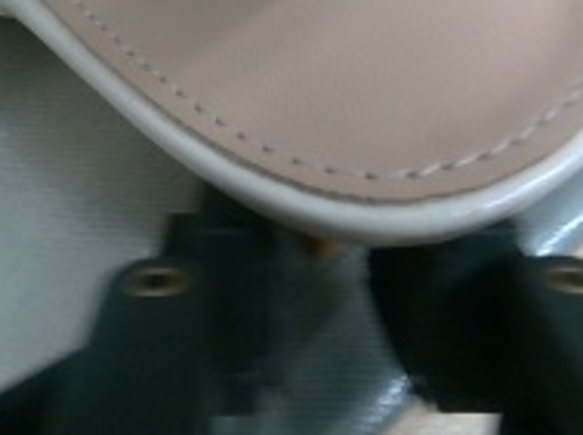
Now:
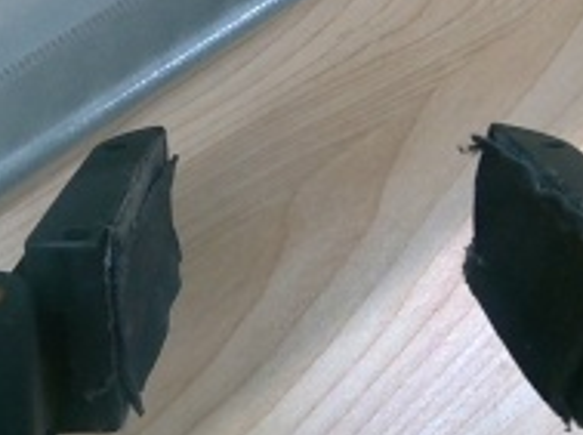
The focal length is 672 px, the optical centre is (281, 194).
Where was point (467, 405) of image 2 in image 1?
out of view
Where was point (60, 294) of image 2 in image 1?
on the gripper
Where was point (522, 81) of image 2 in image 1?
out of view
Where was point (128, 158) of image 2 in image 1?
on the gripper
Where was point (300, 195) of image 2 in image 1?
out of view
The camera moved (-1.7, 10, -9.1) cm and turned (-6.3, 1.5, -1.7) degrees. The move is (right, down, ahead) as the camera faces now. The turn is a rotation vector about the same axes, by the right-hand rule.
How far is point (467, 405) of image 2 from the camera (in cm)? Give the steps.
Same point in image 1: out of view, so can't triangulate
Depth ~ 19.4 cm
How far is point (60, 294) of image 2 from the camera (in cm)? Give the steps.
Same point in image 1: it moves with the camera, so can't triangulate
Depth ~ 8.0 cm
